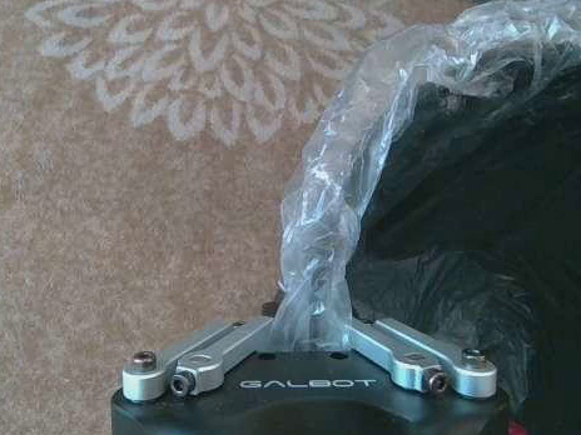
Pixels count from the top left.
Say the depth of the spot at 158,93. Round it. 0.53 m
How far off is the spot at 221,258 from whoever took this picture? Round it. 0.47 m
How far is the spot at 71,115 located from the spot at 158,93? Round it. 0.09 m
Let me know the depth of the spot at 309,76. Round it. 0.57 m
